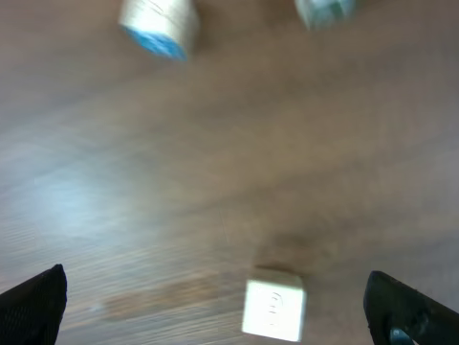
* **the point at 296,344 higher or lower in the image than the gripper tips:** lower
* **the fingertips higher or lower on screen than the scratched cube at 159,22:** lower
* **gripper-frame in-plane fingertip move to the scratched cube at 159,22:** left by 3.4 centimeters and up by 7.5 centimeters
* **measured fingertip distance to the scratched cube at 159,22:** 15.8 centimeters
